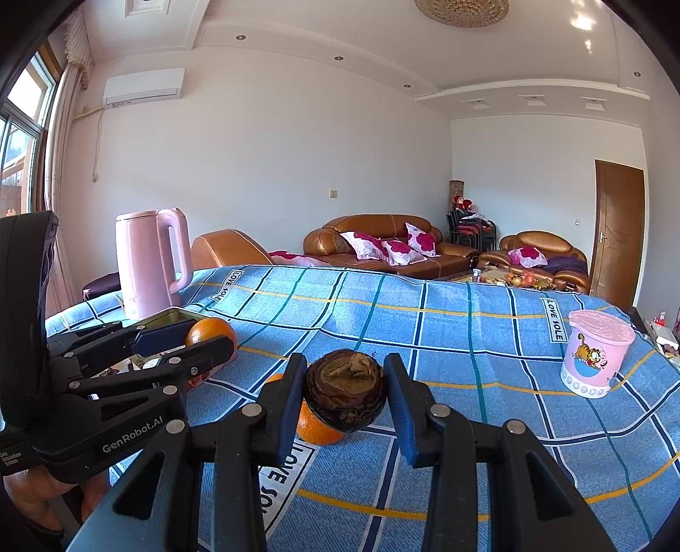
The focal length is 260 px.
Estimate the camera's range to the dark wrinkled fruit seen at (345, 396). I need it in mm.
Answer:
99
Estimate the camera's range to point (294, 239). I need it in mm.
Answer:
2656
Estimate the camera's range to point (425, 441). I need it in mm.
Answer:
64
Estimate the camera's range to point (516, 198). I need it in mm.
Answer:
3201
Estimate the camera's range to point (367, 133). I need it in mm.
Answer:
2842
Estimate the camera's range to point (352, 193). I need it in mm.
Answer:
2936
